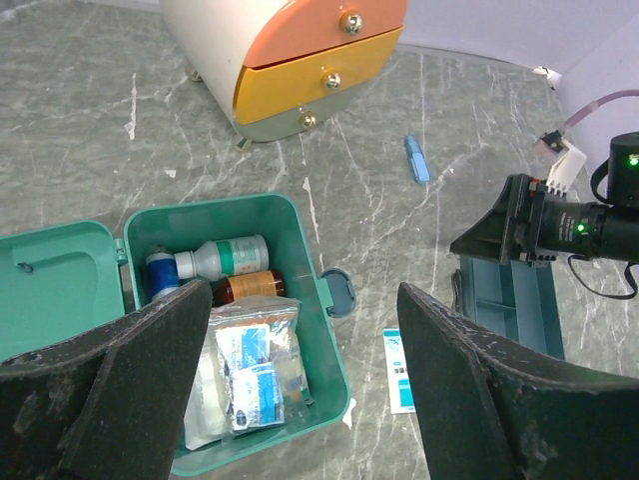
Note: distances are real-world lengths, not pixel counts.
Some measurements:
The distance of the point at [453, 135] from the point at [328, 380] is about 501 mm.
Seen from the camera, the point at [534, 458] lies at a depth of 60 mm.
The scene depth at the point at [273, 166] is 541 mm.
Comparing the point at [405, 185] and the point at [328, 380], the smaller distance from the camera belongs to the point at [328, 380].
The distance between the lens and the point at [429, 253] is 574 mm.
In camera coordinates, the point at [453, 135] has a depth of 683 mm.
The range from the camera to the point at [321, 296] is 360 mm.
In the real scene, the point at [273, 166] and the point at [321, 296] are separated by 247 mm, point to point.
